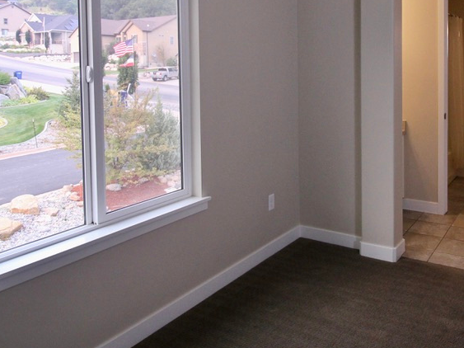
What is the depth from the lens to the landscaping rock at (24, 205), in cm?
221.0
